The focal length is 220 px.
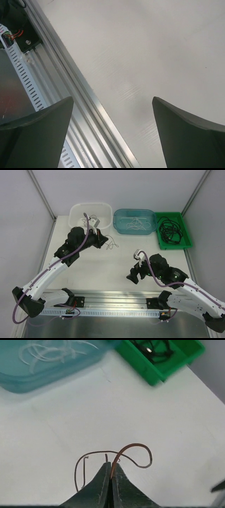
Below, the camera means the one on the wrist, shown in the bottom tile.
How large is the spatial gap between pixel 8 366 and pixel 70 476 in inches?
12.30

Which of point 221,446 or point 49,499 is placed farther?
point 221,446

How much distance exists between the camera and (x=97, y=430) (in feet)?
1.74

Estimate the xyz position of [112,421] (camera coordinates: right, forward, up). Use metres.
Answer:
(-0.001, 0.554, 0.005)

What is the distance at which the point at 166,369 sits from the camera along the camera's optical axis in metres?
0.71

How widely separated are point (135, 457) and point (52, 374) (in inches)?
10.57

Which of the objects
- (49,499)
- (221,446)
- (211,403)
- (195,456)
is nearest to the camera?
(49,499)

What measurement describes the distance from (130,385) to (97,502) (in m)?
0.57

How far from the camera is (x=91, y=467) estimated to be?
0.48 metres

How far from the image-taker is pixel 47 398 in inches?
20.91

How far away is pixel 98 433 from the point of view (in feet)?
1.72

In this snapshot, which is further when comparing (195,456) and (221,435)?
(221,435)

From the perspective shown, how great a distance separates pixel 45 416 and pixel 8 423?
79mm

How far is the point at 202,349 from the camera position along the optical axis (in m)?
0.72

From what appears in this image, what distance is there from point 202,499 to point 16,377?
503mm

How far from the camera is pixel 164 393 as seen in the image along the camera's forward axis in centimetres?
66.0

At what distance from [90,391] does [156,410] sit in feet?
0.62

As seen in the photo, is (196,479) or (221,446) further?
(221,446)

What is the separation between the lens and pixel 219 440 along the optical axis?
0.63m

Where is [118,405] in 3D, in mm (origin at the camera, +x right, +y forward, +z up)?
(16, 586, 49)

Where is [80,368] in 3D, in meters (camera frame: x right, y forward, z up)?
(-0.083, 0.579, 0.142)

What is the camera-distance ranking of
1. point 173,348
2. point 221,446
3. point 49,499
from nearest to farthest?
point 49,499
point 221,446
point 173,348

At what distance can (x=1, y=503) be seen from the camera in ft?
1.28
